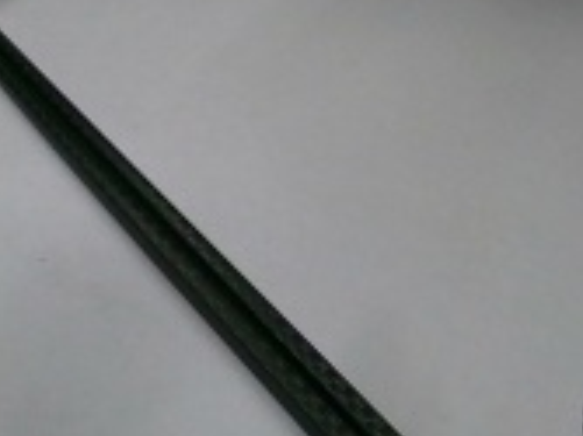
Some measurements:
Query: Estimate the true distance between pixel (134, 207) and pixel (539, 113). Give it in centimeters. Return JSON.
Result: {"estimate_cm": 13.4}
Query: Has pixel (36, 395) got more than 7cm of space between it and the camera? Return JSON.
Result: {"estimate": true}
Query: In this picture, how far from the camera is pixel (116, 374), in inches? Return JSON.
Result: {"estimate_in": 5.8}
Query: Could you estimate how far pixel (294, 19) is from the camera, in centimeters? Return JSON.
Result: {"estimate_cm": 25.2}
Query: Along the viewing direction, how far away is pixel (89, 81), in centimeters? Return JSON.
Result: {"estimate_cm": 20.5}
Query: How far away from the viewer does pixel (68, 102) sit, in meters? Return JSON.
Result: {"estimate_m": 0.193}
